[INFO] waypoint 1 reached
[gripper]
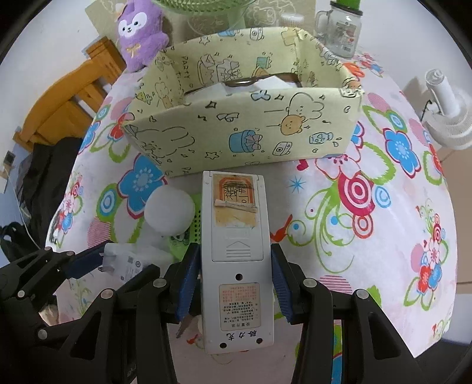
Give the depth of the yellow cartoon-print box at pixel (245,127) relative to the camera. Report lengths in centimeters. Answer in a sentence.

The yellow cartoon-print box at pixel (245,127) sits about 13.1 centimeters away.

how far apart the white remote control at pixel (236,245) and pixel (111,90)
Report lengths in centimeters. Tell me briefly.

Straight line: 50.9 centimeters.

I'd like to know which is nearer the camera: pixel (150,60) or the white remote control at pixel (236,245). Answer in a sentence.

The white remote control at pixel (236,245) is nearer.

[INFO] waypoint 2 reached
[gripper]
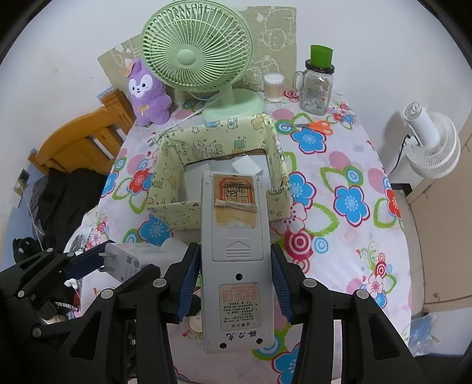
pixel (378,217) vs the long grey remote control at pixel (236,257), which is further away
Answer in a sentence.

Pixel (378,217) lies farther out.

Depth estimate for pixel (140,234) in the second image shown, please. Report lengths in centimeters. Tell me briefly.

Somewhere near 32.6 centimeters.

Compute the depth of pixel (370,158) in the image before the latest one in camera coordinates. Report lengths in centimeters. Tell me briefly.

About 17.8 centimeters.

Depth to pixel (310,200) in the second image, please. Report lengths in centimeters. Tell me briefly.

Roughly 30.6 centimeters from the viewpoint.

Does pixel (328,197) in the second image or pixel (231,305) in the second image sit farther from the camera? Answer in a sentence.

Pixel (328,197) in the second image is more distant.

